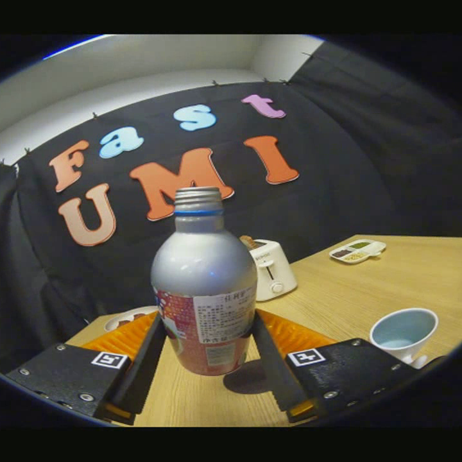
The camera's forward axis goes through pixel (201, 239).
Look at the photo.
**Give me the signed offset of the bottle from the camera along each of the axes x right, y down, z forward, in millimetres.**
1, 18, 103

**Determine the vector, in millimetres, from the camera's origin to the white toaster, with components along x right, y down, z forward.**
185, 113, 479

